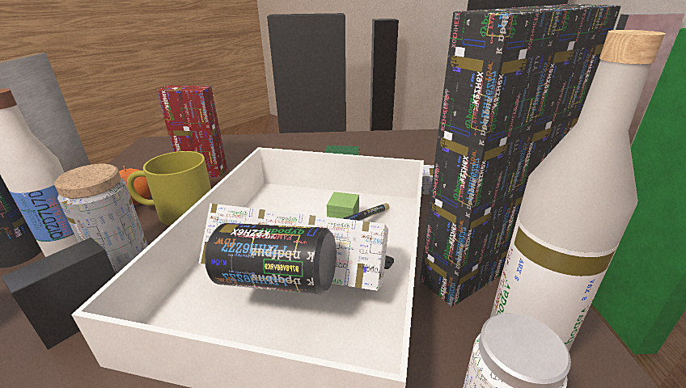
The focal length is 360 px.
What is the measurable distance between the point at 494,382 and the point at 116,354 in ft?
1.10

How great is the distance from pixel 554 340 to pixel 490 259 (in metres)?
0.17

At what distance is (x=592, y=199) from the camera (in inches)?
10.14

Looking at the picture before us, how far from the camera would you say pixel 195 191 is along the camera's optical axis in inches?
22.19

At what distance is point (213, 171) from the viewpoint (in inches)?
28.30

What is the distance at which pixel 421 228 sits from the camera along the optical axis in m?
0.56

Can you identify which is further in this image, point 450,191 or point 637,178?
point 637,178

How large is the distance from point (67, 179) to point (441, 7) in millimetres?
2565

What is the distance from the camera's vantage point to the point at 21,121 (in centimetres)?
42.7

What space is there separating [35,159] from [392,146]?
64.7 cm

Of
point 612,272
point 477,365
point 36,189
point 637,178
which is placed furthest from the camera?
point 612,272

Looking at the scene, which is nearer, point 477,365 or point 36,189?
point 477,365

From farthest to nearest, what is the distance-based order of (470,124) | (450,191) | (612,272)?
(612,272)
(450,191)
(470,124)

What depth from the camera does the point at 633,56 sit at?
0.744ft

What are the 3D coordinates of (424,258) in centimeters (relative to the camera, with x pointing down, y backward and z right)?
(7.9, -44.0, 10.0)

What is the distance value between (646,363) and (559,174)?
1567mm

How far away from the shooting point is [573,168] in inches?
10.35

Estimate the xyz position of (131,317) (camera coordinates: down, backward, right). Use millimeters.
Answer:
(134, -390, -230)

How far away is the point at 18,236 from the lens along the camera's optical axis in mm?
490

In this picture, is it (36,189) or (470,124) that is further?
(36,189)

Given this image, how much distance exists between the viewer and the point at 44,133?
0.82 m

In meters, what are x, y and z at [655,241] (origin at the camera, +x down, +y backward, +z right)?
(0.165, -1.252, 1.091)

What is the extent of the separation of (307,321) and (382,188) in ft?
0.99
